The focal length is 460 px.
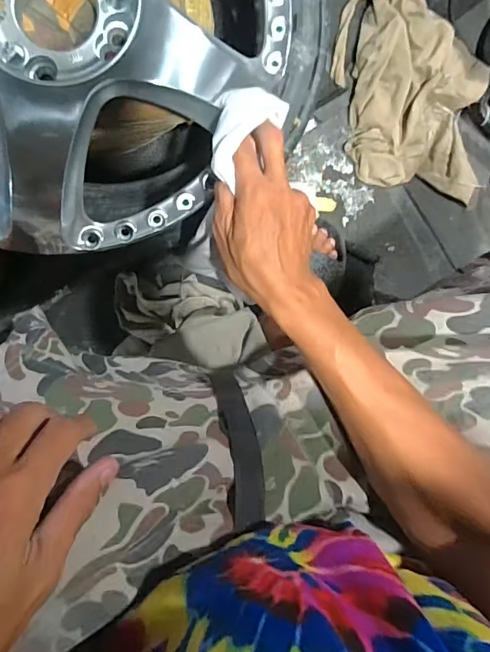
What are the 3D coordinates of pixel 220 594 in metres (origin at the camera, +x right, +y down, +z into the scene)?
(-0.016, 0.133, 0.266)

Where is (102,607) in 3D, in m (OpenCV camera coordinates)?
(-0.089, 0.165, 0.302)

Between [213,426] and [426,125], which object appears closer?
[213,426]

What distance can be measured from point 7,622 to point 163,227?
316mm

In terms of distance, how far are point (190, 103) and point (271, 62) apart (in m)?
0.10

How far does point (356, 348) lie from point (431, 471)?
3.71 inches

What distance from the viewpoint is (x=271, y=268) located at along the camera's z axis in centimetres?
38.3

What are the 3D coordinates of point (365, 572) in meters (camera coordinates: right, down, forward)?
(0.059, 0.124, 0.283)

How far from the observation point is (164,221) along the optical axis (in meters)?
0.43

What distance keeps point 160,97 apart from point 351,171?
0.40 m

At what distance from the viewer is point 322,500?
1.279ft

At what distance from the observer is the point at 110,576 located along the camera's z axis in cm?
30.7

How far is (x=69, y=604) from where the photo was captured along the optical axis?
29.1 cm

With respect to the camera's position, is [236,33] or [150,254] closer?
[236,33]

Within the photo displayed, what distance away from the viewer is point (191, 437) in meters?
0.38

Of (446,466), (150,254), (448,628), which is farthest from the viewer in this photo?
(150,254)

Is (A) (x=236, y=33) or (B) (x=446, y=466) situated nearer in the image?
(B) (x=446, y=466)

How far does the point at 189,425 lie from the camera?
0.38 m

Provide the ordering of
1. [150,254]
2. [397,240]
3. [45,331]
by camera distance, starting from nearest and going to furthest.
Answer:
[45,331] → [150,254] → [397,240]

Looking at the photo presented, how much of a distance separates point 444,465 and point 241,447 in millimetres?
141

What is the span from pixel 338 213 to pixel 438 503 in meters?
0.44

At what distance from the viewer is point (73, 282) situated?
64.6 centimetres

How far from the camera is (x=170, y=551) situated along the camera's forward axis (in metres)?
0.33
